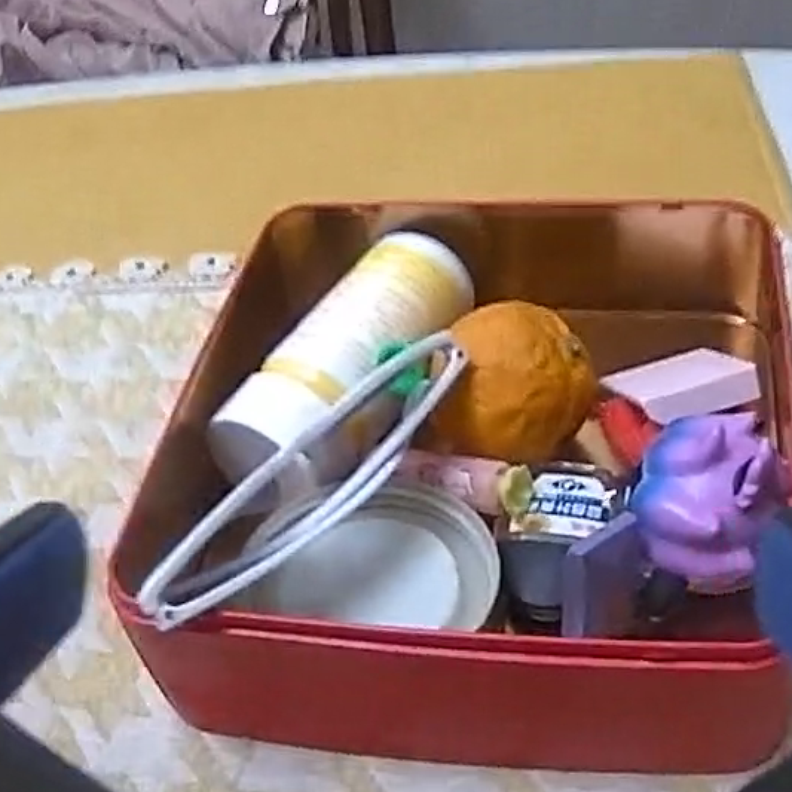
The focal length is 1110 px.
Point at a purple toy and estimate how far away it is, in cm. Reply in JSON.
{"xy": [711, 483], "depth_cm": 29.1}
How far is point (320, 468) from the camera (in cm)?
32.7
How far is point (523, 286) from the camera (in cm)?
41.8
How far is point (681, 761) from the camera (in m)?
0.27
